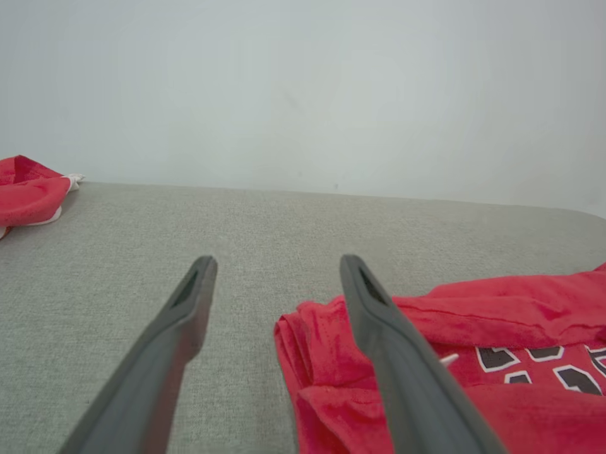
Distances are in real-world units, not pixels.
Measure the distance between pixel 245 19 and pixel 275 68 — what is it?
96 millimetres

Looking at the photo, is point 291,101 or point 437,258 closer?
point 437,258

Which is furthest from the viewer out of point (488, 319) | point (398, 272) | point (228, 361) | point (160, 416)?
point (398, 272)

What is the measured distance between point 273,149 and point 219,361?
0.535 metres

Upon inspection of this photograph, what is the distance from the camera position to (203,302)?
3.34 inches

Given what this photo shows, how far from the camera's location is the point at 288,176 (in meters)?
0.705

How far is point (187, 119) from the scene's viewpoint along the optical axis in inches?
23.25

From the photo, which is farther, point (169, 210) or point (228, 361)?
point (169, 210)

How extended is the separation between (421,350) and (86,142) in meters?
0.711

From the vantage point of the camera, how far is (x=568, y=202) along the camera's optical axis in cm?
91.7

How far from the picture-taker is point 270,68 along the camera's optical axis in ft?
1.874

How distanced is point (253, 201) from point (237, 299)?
0.170 metres

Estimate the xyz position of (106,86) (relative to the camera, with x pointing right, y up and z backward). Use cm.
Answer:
(-36.2, 26.2, -52.8)

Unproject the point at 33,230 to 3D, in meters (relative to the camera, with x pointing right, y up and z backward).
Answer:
(-0.252, -0.004, -0.262)

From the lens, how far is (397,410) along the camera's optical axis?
0.223 ft

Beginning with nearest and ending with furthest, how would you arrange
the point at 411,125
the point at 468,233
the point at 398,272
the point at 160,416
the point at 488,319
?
1. the point at 160,416
2. the point at 488,319
3. the point at 398,272
4. the point at 468,233
5. the point at 411,125

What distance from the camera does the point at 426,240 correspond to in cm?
35.0

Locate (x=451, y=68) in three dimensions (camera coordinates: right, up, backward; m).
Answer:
(0.296, 0.319, -0.642)

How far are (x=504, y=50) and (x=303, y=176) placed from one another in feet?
1.556

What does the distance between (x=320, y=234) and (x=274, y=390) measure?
0.171m

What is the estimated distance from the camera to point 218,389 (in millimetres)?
175

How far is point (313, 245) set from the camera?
304 millimetres

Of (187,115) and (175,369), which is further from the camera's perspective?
(187,115)
